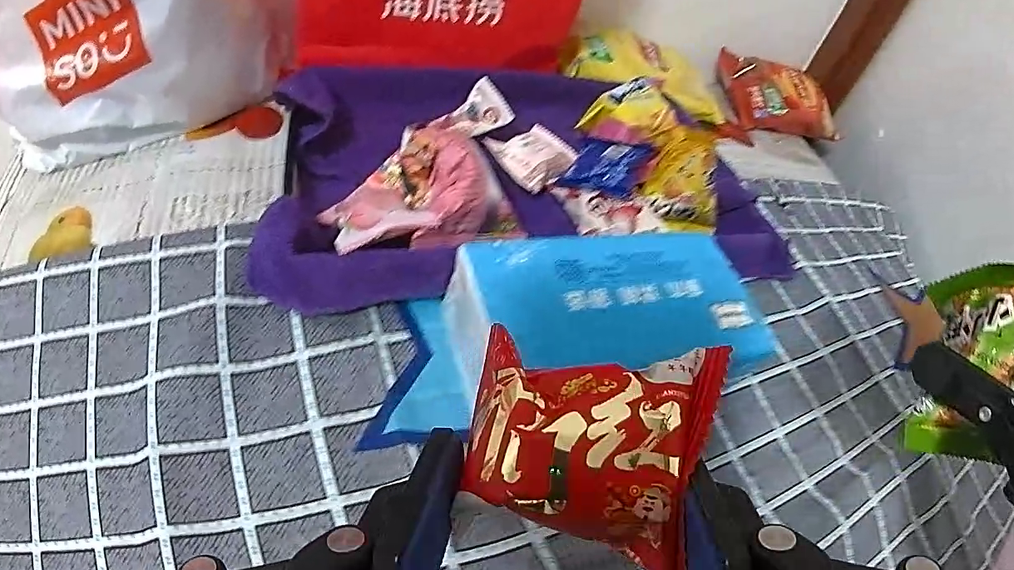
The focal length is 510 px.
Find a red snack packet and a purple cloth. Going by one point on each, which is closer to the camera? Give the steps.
Red snack packet: at (593, 452), depth ≈ 9.7 cm
Purple cloth: at (348, 115), depth ≈ 34.8 cm
Depths: 9.7 < 34.8
Closer to the camera: red snack packet
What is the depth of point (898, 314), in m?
0.420
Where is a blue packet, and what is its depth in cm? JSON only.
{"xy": [607, 167], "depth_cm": 33.3}
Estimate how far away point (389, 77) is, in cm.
35.6
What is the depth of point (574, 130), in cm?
41.1
